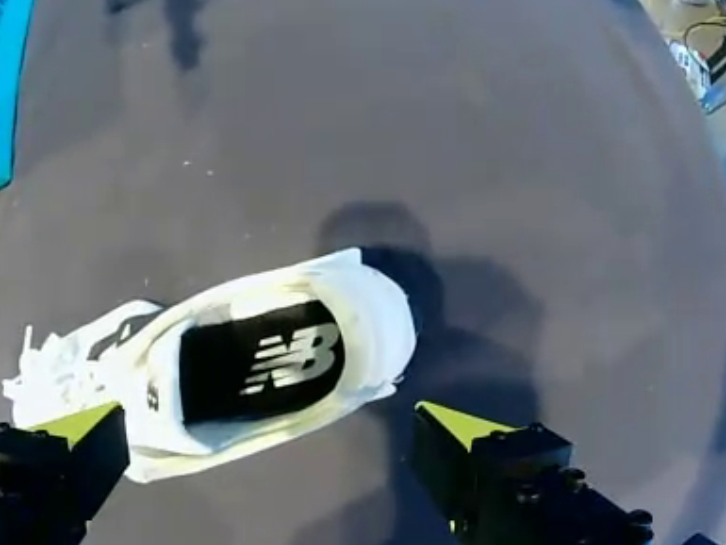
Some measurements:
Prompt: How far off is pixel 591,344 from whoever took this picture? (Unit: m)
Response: Roughly 0.241 m.

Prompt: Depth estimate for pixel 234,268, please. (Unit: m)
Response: Roughly 0.249 m.

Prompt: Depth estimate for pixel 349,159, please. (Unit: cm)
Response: Roughly 25.3 cm.

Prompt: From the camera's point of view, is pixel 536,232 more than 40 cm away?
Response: Nope.

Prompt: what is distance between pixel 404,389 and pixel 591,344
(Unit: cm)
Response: Roughly 13.5 cm.

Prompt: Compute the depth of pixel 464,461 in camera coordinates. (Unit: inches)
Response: Roughly 3.2 in.

